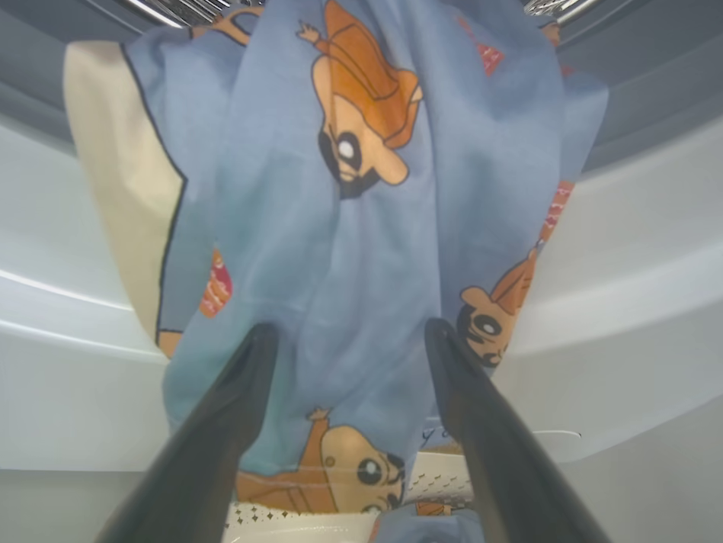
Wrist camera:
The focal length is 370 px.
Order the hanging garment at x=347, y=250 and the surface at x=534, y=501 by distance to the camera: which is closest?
The surface at x=534, y=501.
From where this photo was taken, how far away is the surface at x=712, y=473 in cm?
Around 42.8 centimeters.
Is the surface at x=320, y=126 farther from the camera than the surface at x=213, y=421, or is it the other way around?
The surface at x=320, y=126.
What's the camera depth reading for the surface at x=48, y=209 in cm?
Around 12.9 centimeters.
